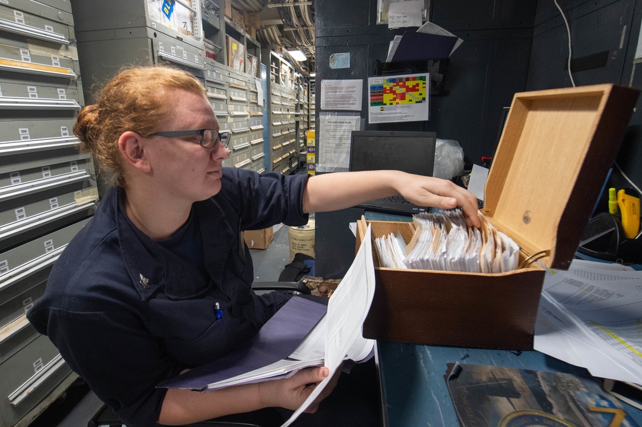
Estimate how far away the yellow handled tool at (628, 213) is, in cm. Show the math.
Opposite edges: (628, 189), (629, 238)
Actual span across the line of sight ≈ 15.5 cm
Span in the image = √((629 - 628)² + (238 - 189)²) = 49 px
Focal length ≈ 320 px
Depth = focal length · actual span / span in the image = 320 · 15.5 / 49 = 101.2 cm
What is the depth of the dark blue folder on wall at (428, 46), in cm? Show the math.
Opposite edges: (396, 47), (455, 43)
Actual span across the line of sight ≈ 33.9 cm
Span in the image = √((455 - 396)² + (47 - 43)²) = 59 px
Depth = focal length · actual span / span in the image = 320 · 33.9 / 59 = 183.9 cm
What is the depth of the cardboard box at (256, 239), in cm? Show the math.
Opposite edges: (243, 237), (273, 237)
Actual span across the line of sight ≈ 29.9 cm
Span in the image = 273 - 243 = 30 px
Depth = focal length · actual span / span in the image = 320 · 29.9 / 30 = 318.9 cm
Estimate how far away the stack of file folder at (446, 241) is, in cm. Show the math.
Opposite edges: (374, 239), (519, 246)
Actual span across the line of sight ≈ 28.3 cm
Span in the image = √((519 - 374)² + (246 - 239)²) = 145 px
Depth = focal length · actual span / span in the image = 320 · 28.3 / 145 = 62.5 cm
